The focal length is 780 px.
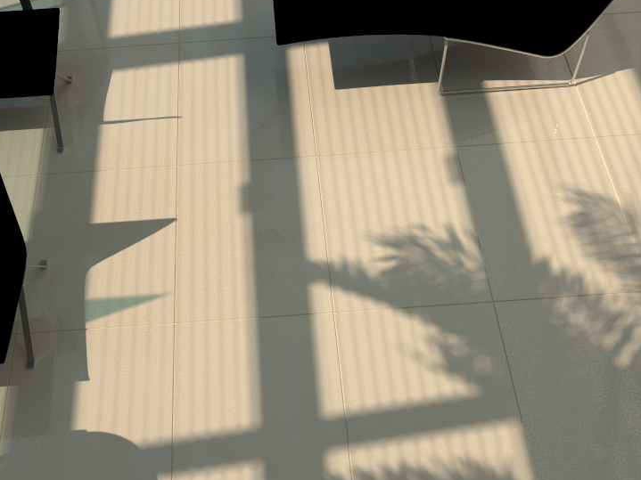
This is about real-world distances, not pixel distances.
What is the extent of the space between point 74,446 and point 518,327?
7.40 feet

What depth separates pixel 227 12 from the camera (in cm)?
566

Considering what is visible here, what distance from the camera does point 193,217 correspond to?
443 cm

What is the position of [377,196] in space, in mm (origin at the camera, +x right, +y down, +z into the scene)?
(319, -236, 4538)

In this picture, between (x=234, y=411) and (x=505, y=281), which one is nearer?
(x=234, y=411)

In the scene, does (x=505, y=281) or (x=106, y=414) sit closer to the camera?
(x=106, y=414)

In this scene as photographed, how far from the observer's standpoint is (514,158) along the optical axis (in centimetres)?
473

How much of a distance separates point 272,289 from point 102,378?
989 mm

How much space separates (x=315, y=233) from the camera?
14.3 feet

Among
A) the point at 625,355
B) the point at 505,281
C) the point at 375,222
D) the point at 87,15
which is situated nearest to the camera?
the point at 625,355

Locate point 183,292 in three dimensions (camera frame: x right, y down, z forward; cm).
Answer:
(-72, 27, 409)

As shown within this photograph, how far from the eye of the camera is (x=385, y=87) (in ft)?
16.9

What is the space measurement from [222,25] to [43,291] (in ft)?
7.80

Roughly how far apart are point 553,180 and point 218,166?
6.29 feet

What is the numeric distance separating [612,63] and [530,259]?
5.70ft

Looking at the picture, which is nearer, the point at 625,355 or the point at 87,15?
the point at 625,355

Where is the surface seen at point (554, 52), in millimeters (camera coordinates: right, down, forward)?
(1368, -1077, 4936)

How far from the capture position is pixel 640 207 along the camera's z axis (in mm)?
4480

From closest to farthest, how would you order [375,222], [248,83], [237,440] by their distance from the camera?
[237,440] < [375,222] < [248,83]

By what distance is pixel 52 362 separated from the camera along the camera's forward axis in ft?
12.5

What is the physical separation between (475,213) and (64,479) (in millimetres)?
2597

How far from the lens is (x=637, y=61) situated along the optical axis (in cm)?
529

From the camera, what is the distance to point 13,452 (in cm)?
347
